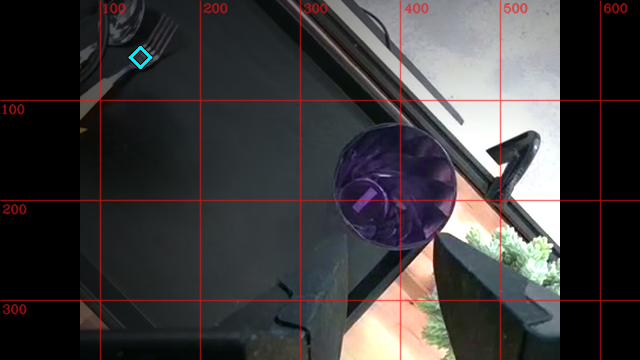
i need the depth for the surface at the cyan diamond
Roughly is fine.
16 in

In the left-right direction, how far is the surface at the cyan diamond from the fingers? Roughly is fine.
left by 10 in

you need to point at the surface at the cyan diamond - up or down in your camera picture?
up

